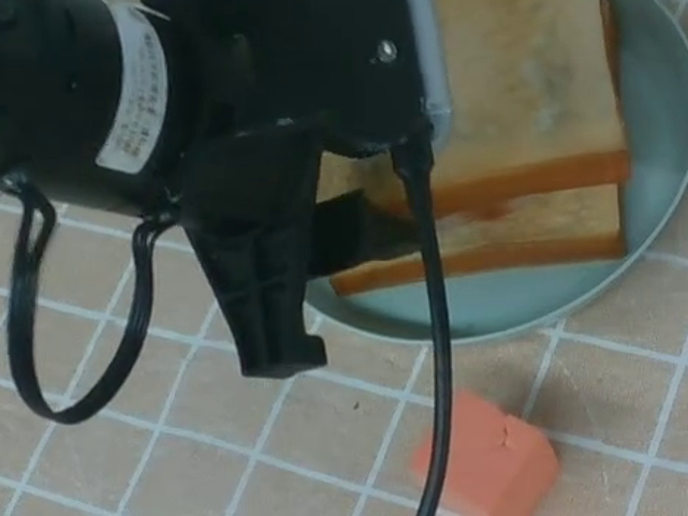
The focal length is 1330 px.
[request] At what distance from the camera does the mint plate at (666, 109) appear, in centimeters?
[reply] Approx. 52.7 cm
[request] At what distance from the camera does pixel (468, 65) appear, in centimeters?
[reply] Approx. 52.2 cm
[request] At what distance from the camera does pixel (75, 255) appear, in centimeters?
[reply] Approx. 60.9 cm
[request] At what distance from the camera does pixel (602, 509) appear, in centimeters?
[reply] Approx. 46.3 cm
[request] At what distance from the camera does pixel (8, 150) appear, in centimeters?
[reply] Approx. 31.2 cm
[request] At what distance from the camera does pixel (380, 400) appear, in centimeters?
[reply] Approx. 51.6 cm
